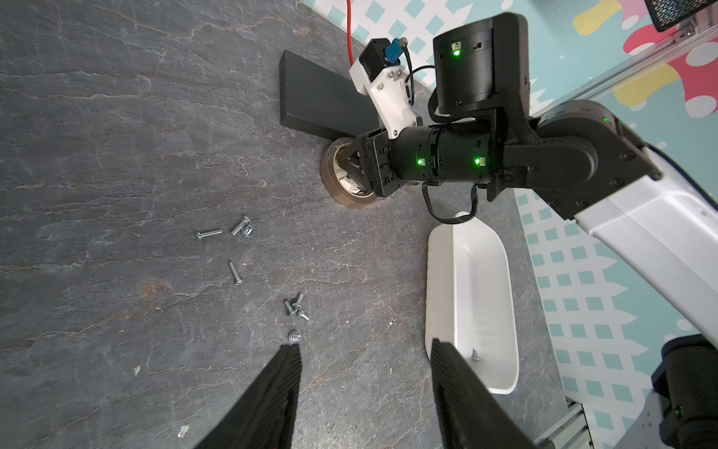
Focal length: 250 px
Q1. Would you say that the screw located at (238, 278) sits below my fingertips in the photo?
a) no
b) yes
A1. a

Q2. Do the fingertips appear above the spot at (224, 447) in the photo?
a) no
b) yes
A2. b

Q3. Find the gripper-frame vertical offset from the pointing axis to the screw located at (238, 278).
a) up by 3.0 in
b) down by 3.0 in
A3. b

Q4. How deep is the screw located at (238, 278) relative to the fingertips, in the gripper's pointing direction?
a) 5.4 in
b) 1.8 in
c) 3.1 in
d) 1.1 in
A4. a

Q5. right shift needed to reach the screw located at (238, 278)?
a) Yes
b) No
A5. b

